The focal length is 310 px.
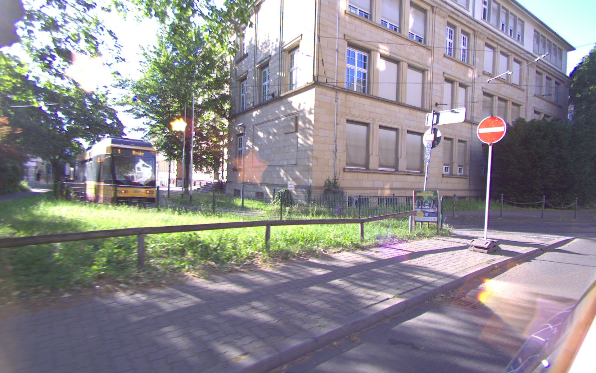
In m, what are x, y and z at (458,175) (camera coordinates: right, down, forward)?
(11.76, -0.54, 22.10)

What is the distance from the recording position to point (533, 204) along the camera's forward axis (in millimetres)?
20581

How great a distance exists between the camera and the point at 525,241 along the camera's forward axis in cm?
822

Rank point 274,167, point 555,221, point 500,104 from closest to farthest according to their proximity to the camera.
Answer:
point 555,221 < point 274,167 < point 500,104

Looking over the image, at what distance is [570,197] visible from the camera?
20.4 meters

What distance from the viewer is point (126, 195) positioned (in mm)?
13742

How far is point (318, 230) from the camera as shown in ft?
25.5

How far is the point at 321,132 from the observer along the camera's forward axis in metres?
15.5

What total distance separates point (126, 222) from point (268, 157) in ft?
39.0

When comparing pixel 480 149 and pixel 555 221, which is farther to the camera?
pixel 480 149

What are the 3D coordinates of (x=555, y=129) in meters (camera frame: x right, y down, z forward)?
(16.90, -3.35, 19.92)

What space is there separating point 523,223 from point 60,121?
3911 centimetres

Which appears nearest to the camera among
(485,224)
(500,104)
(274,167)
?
(485,224)

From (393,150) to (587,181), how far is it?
42.1 feet

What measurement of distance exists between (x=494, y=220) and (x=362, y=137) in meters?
7.43

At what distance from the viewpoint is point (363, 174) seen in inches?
675

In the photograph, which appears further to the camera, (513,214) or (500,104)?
(500,104)

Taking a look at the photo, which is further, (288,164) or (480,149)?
(480,149)

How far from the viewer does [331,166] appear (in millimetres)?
15878

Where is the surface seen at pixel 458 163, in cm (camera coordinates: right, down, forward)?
(1187, -137, 2229)

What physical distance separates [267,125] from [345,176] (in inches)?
245

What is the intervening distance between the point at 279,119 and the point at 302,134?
2.78 m

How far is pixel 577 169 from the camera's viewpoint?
19.1 metres
